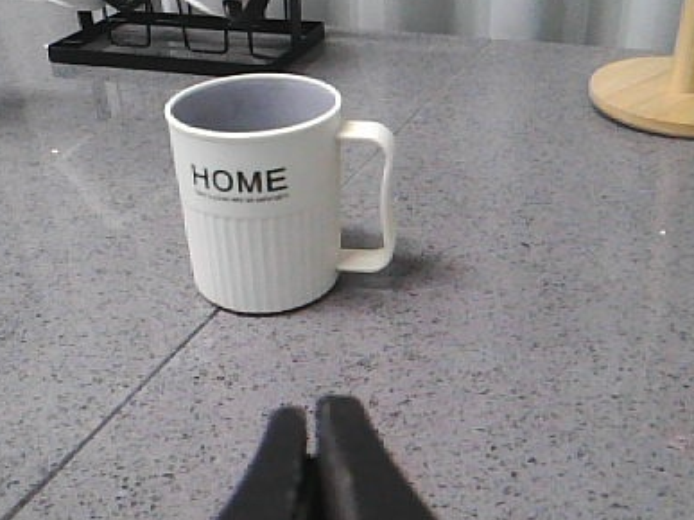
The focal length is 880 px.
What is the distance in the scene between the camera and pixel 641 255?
1.528 ft

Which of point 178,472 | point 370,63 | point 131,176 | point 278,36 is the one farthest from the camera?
point 278,36

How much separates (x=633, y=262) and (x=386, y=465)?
39.2cm

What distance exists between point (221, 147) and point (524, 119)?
316 millimetres

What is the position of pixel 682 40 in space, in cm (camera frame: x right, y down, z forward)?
(22.8, -15.0, 61.4)

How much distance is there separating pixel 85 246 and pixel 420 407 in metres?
0.228

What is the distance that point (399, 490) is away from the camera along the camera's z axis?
0.090 meters

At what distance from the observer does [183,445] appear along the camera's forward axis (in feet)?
1.154

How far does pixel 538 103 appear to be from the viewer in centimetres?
65.8

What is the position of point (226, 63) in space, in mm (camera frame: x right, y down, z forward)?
(-101, -165, 731)

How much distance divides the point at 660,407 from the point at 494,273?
4.58 inches

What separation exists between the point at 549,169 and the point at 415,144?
0.094 meters

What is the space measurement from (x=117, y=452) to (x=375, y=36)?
557mm

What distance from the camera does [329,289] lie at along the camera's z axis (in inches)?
17.33

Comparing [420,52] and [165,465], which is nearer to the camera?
[165,465]

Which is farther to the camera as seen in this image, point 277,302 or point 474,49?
point 474,49

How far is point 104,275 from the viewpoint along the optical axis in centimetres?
46.5

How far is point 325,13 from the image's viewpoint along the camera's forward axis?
2.909ft

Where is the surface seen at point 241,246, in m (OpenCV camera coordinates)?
(-0.049, -0.006, 0.405)

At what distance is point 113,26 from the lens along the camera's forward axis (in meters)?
0.857

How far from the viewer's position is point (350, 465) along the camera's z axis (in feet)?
0.311

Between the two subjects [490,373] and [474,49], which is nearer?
[490,373]

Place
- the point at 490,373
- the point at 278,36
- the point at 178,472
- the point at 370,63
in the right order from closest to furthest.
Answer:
the point at 178,472 < the point at 490,373 < the point at 370,63 < the point at 278,36
